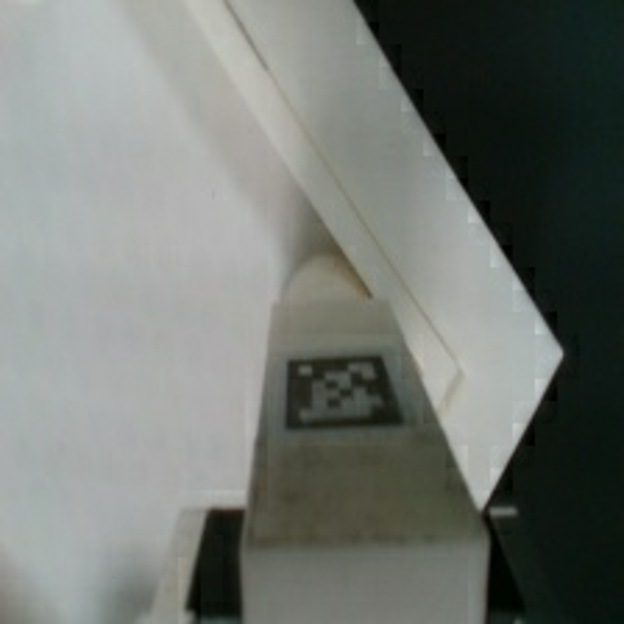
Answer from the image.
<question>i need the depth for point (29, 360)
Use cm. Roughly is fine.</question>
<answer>14 centimetres</answer>
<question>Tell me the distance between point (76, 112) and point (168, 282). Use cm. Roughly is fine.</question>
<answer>4 centimetres</answer>
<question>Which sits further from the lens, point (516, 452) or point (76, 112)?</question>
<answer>point (516, 452)</answer>
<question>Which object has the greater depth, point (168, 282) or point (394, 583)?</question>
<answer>point (168, 282)</answer>
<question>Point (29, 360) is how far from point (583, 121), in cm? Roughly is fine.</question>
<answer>19 centimetres</answer>
